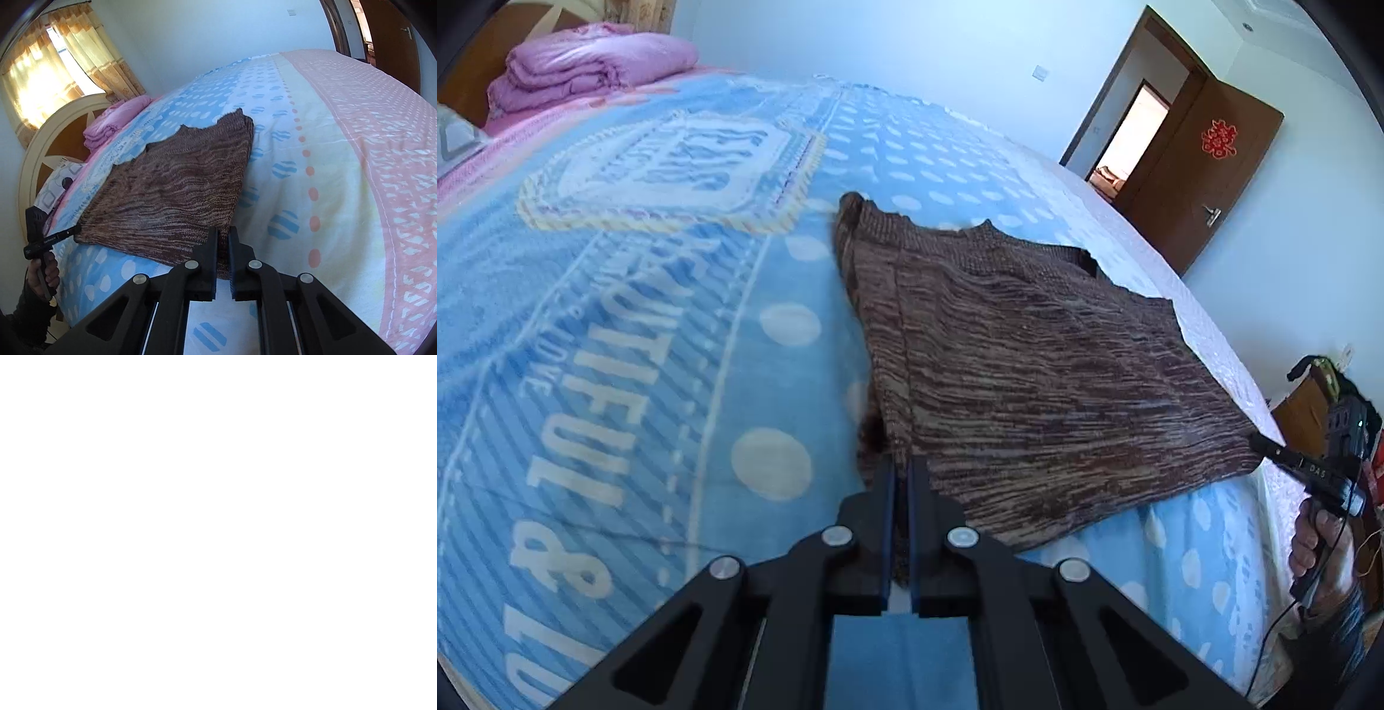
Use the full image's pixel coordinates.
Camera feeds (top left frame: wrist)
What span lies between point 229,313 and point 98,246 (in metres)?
0.268

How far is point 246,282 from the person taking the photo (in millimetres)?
69

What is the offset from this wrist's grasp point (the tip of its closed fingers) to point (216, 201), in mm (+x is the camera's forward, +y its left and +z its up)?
(51, 5, 23)

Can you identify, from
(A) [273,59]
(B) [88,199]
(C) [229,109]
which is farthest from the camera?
(A) [273,59]

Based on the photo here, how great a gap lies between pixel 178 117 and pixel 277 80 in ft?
1.114

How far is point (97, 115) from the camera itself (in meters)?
1.150

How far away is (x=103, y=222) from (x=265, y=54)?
2.224 meters

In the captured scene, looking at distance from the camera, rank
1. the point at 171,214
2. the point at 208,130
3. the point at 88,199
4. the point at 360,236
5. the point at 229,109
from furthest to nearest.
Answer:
the point at 88,199
the point at 229,109
the point at 208,130
the point at 171,214
the point at 360,236

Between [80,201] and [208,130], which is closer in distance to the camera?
[208,130]

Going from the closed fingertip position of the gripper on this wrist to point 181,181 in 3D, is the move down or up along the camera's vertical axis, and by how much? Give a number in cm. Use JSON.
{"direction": "up", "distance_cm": 4.6}

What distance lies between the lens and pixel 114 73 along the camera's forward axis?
1213 mm

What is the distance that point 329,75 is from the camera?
0.331 meters

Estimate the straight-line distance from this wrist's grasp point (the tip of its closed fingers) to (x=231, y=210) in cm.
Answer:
3.9

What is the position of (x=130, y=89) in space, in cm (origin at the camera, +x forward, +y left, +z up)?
(145.3, 100.9, 111.4)

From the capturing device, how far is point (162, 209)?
0.215m

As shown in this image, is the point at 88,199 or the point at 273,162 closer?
the point at 273,162

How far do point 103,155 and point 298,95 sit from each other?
2.846 feet

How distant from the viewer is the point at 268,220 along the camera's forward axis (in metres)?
0.155

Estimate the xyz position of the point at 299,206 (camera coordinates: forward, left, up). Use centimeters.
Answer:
(14.9, -7.7, -1.8)

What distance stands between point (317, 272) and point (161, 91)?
267.8 centimetres

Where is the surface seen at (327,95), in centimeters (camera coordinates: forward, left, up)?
(26.4, -22.9, 20.0)

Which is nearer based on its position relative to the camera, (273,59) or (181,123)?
(181,123)

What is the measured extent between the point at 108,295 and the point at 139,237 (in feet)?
0.335

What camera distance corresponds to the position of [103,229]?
25.6cm

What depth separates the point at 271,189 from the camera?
0.177 m

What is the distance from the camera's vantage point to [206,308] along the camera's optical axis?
0.385 feet

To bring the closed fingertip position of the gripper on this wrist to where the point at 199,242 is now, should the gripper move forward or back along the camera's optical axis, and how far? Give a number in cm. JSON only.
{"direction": "forward", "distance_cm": 2.8}
